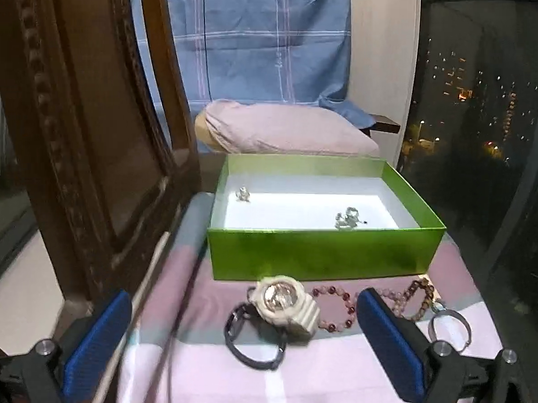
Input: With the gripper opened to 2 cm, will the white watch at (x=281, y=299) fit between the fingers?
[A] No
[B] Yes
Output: A
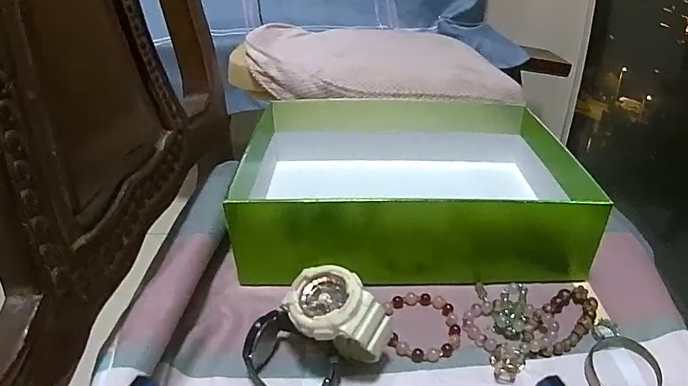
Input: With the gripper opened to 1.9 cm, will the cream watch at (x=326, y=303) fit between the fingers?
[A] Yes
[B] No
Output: B
